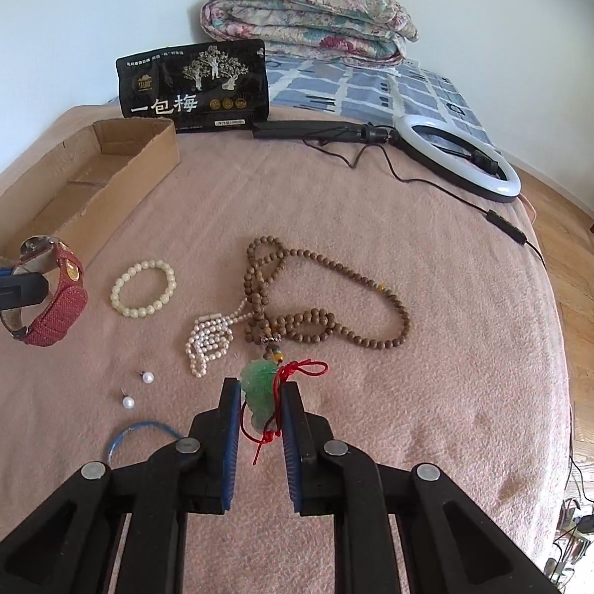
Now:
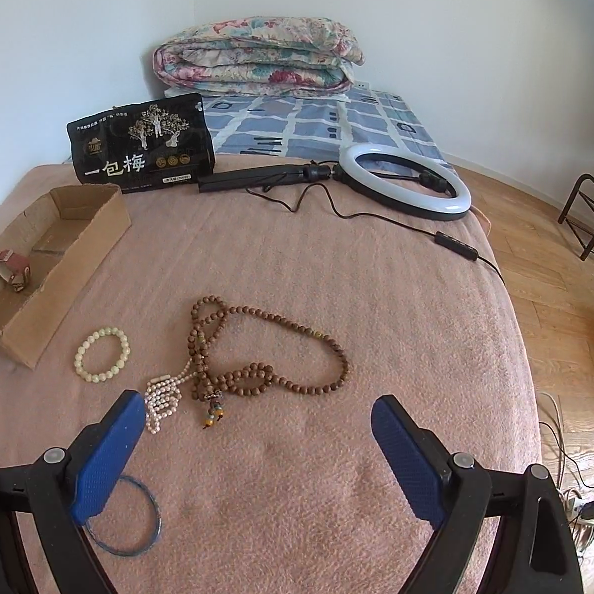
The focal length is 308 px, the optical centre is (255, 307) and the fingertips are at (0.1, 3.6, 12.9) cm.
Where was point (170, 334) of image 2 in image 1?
[222, 272]
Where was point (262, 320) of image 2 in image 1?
[323, 266]
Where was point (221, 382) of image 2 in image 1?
[280, 325]
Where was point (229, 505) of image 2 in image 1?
[277, 463]
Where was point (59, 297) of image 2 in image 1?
[98, 226]
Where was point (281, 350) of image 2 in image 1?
[342, 299]
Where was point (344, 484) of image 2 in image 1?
[398, 448]
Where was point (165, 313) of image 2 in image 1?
[217, 250]
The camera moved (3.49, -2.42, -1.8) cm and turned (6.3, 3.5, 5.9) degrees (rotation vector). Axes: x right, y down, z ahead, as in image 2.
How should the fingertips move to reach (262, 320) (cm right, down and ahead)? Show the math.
Match in image 1: (323, 266)
Lens distortion: small
Without the rotation = (323, 266) rotated by (-6.3, -3.5, -5.9) degrees = (300, 295)
Parallax in x = 300 - 262 = 38 px
Pixels from centre = 300 - 255 = 45 px
Depth = (focal length · move right - pixels from centre · move ahead) / parallax = (308 · 3.49 - 45 · (-1.8)) / 38 = (1074.92 - (-81)) / 38 = 1155.92 / 38 = 30.4 cm
Right of the camera = (x - centre x) · depth / focal length = (262 - 255) · 30.4 / 308 = 0.7 cm
Down from the camera = (y - centre y) · depth / focal length = (320 - 307) · 30.4 / 308 = 1.3 cm
From the fingertips = (right, down, depth) - fingertips = (0.7, 1.3, 30.4) - (0.1, 3.6, 12.9) = (0.6, -2.3, 17.5) cm
If I closed now, would that point be between the fingertips? no
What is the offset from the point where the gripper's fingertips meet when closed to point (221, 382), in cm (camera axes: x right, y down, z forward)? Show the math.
Match in image 1: (280, 325)
Lens distortion: small
Without the rotation = (280, 325) rotated by (-6.3, -3.5, -5.9) degrees = (265, 357)
Parallax in x = 265 - 221 = 44 px
Pixels from centre = 265 - 255 = 10 px
Depth = (focal length · move right - pixels from centre · move ahead) / parallax = (308 · 3.49 - 10 · (-1.8)) / 44 = (1074.92 - (-18)) / 44 = 1092.92 / 44 = 24.8 cm
Right of the camera ≈ -2.9 cm
Down from the camera ≈ 6.2 cm
From the fingertips = (right, down, depth) - fingertips = (-2.9, 6.2, 24.8) - (0.1, 3.6, 12.9) = (-3.0, 2.6, 11.9) cm
If I closed now, would that point be between the fingertips? no
